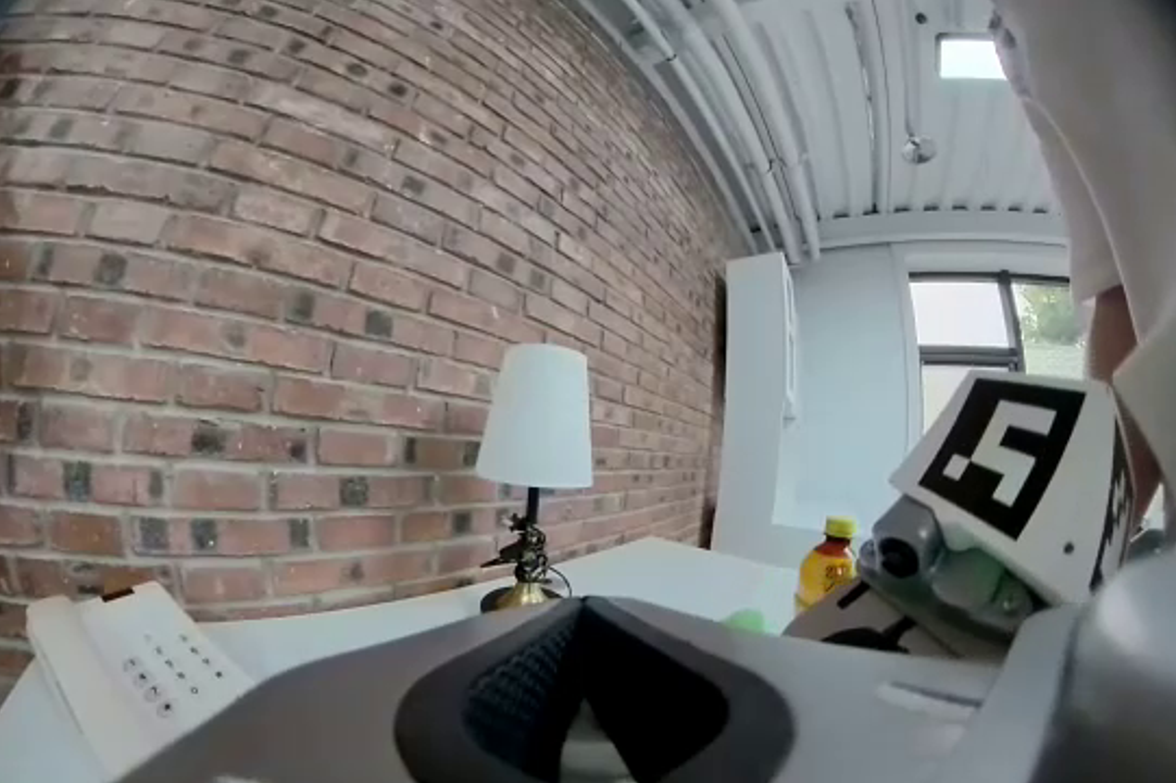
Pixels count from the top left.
- the lamp shade end-to-end length: 174 mm
- the lamp shade breadth: 122 mm
- depth of the lamp shade: 382 mm
